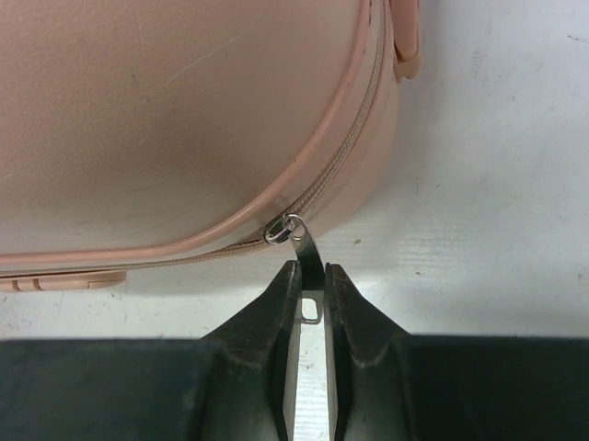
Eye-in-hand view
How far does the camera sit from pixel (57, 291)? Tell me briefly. Seen from the camera, pixel (57, 291) lies at a depth of 34 cm.
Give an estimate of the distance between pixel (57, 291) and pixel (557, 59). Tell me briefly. distance from pixel (57, 291) to pixel (557, 59) is roughly 40 cm
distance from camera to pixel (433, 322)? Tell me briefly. The range from the camera to pixel (433, 322) is 23 cm.
